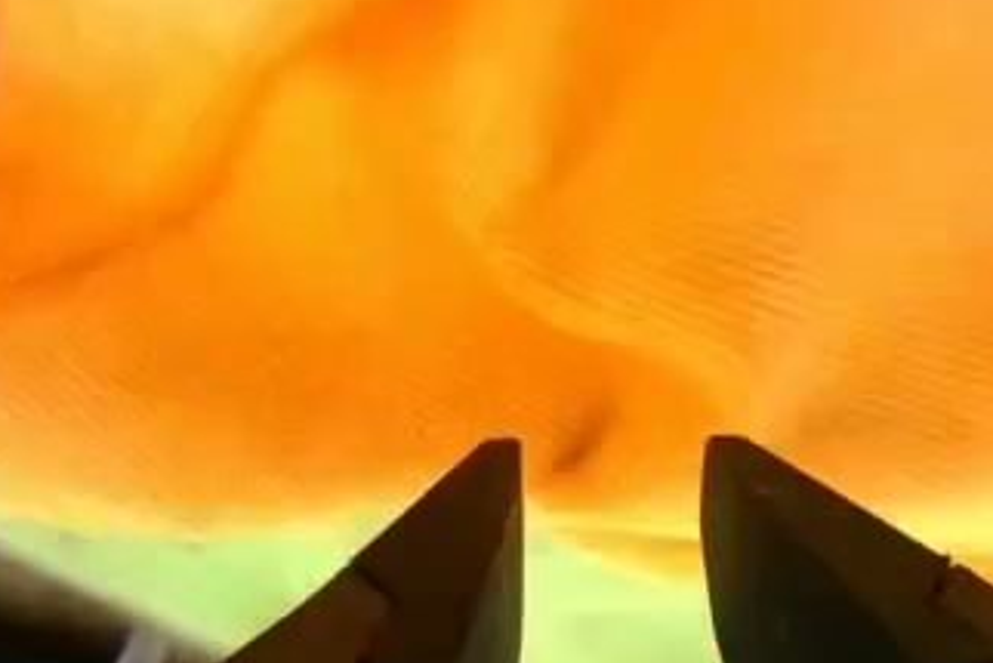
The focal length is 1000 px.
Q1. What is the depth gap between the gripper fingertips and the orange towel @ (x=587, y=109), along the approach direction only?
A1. Around 5.7 centimeters forward.

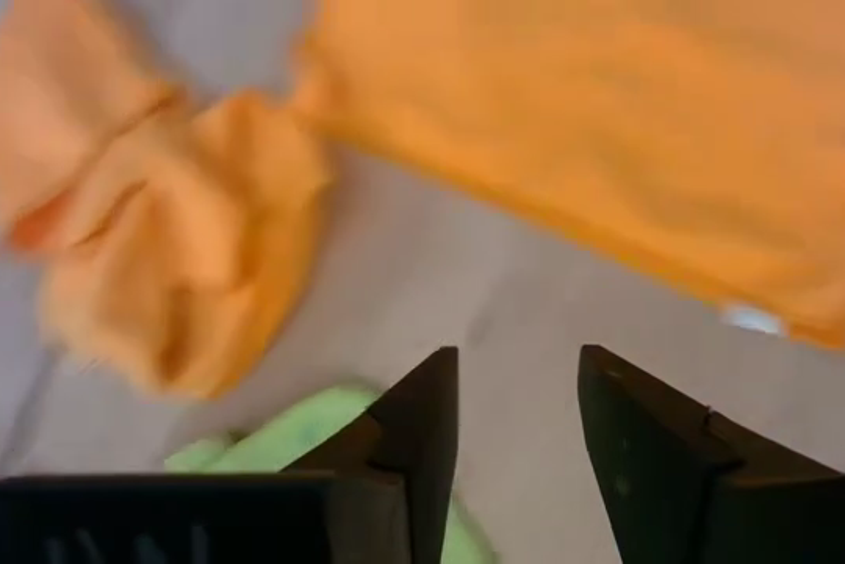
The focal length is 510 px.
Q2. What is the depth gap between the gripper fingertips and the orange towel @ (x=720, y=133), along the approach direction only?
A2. Around 13.6 centimeters forward.

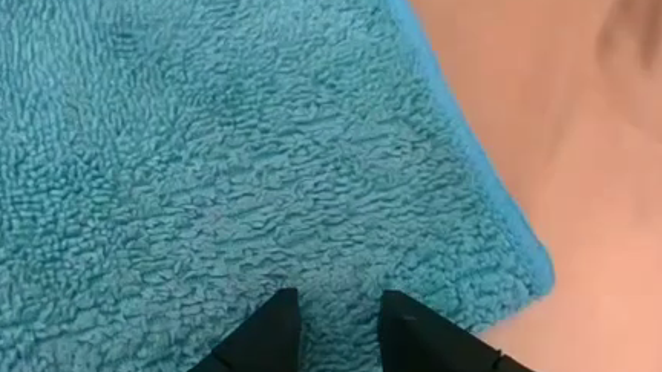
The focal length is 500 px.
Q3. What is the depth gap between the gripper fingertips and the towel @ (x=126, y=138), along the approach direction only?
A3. Around 1.8 centimeters forward.

